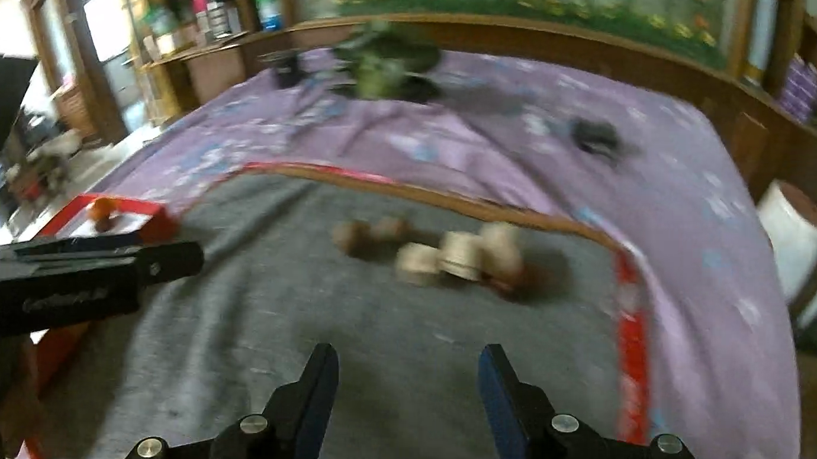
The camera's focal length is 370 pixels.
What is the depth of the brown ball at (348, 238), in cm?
26.3
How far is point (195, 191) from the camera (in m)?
0.363
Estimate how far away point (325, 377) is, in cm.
10.4
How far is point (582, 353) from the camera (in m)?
0.189
